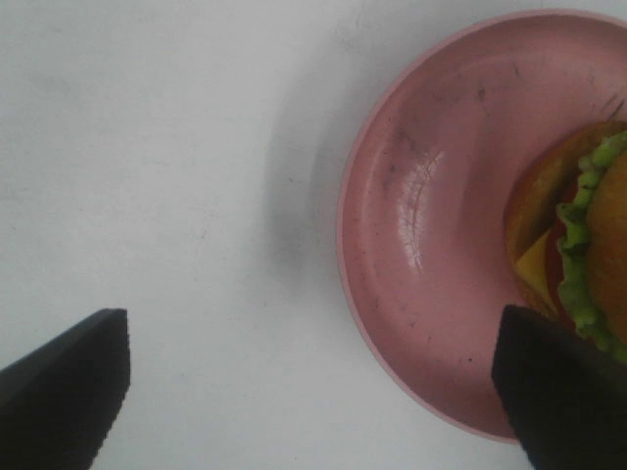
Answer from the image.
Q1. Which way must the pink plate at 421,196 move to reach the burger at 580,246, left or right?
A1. Right.

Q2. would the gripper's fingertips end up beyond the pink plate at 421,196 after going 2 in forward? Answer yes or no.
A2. No.

